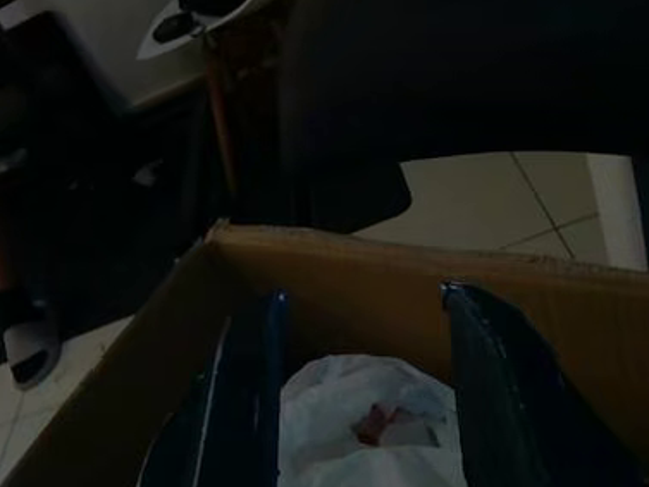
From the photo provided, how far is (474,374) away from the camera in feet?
0.304

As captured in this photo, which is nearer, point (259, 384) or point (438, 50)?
point (259, 384)

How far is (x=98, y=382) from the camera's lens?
42.2cm

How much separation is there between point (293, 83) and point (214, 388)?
0.448 meters

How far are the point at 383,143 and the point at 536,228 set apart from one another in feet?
2.209

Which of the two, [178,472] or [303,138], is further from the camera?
[303,138]

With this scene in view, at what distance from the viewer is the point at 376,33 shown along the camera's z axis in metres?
0.456

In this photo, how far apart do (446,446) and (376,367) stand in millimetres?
59

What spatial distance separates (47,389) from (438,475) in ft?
4.934

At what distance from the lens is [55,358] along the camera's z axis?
1.692 m

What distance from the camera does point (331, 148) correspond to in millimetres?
516

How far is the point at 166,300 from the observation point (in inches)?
18.01

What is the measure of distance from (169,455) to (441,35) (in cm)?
40.1

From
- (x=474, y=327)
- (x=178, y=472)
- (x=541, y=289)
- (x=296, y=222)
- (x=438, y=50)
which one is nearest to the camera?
(x=178, y=472)

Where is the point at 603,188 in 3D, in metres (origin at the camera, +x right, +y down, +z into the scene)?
(0.286, -0.057, 0.717)

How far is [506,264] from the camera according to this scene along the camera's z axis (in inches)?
14.16

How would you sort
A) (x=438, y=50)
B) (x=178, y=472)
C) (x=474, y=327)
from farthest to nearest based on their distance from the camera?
1. (x=438, y=50)
2. (x=474, y=327)
3. (x=178, y=472)

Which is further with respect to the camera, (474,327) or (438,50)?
(438,50)

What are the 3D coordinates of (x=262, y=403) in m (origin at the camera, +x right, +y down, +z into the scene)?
(-0.007, 0.018, 0.081)

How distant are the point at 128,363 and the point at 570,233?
0.808 m

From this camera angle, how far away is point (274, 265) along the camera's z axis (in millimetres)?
465

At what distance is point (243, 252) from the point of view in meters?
0.474

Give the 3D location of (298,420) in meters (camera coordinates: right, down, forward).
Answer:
(-0.014, 0.096, 0.387)
